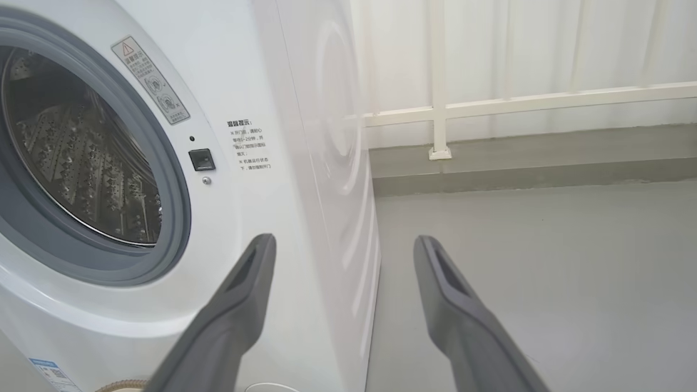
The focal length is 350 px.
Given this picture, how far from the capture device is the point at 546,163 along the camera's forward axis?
1.069m

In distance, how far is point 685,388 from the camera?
50.8cm

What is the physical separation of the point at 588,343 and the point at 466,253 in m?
0.317

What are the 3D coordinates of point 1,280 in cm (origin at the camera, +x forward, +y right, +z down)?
(46.9, -50.7, 12.2)

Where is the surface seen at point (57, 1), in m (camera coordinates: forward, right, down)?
(0.288, -0.248, -0.166)

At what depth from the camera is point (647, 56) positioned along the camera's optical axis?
999mm

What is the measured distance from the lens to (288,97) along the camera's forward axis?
1.015 feet

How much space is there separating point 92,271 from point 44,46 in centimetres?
28.9

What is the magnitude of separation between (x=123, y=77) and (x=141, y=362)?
419mm

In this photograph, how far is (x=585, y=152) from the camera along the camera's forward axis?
3.588ft

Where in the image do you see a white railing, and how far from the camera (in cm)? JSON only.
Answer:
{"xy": [577, 96], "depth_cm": 109.9}

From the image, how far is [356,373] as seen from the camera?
50.0 centimetres

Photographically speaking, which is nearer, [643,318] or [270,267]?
[270,267]

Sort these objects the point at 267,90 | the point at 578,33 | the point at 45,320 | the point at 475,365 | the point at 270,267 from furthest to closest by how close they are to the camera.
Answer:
1. the point at 578,33
2. the point at 45,320
3. the point at 267,90
4. the point at 270,267
5. the point at 475,365

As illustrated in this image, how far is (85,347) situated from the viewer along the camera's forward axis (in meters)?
0.510

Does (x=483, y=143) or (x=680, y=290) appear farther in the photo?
(x=483, y=143)

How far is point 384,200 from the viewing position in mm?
1173

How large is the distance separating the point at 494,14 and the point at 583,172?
1.742ft
